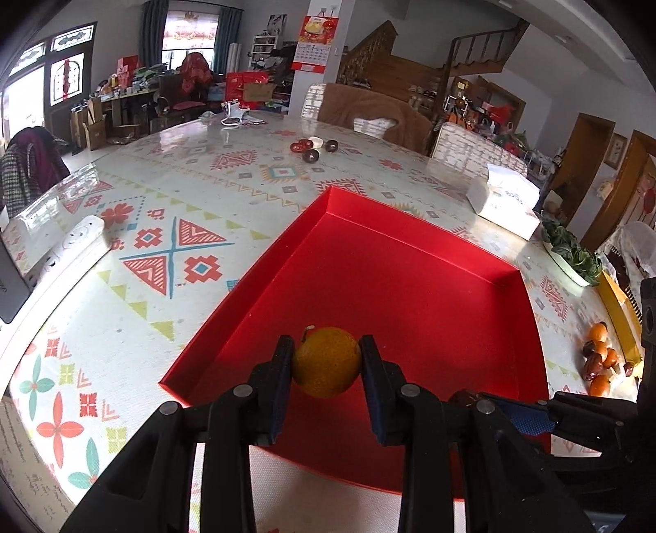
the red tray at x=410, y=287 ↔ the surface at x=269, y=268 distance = 0.12 m
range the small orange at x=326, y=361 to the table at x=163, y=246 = 0.19 m
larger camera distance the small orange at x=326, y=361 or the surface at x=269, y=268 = the surface at x=269, y=268
